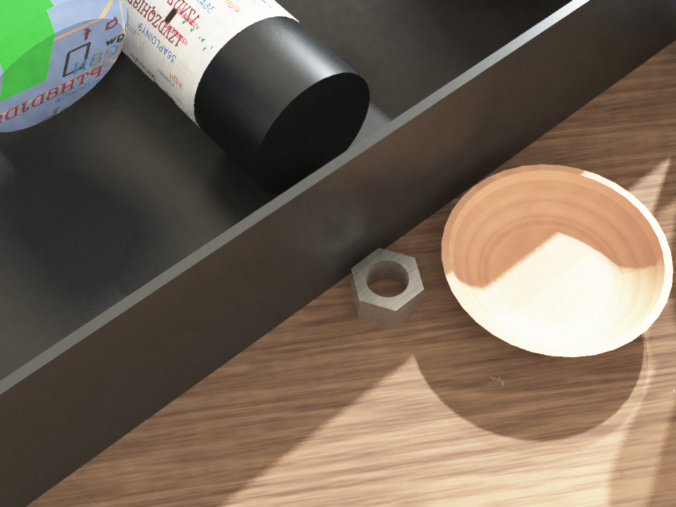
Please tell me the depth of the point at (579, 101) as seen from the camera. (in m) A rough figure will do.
0.50 m.
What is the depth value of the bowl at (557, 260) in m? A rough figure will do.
0.45 m.
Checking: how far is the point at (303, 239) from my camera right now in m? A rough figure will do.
0.41 m.
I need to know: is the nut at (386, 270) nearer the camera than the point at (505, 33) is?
Yes.
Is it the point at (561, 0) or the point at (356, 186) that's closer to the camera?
The point at (356, 186).
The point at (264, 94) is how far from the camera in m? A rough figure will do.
0.43 m.
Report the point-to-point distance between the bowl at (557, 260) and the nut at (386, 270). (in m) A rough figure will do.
0.07 m.
